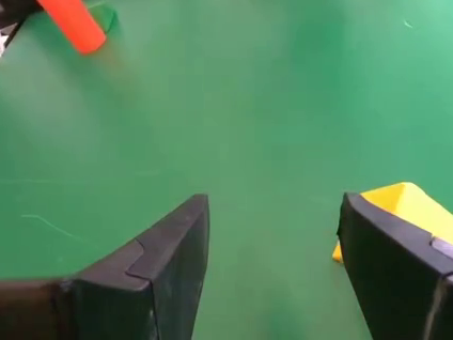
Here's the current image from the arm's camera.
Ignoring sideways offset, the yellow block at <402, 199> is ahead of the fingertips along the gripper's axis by 1.0 cm.
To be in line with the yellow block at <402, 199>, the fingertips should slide 4.4 cm right.
